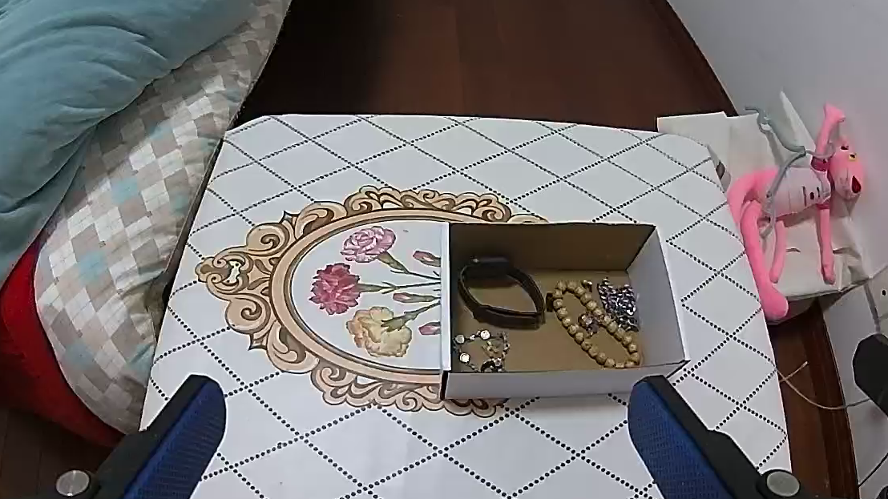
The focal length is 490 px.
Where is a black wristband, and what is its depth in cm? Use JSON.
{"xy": [488, 267], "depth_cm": 40.1}
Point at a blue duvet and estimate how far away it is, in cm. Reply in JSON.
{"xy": [100, 6], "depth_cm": 39.5}
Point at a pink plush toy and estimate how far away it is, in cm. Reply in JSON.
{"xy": [804, 187], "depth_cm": 70.0}
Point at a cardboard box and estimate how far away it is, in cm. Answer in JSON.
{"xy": [612, 252], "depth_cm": 40.0}
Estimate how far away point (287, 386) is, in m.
0.369
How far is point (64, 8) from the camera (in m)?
0.377
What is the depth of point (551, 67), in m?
1.280
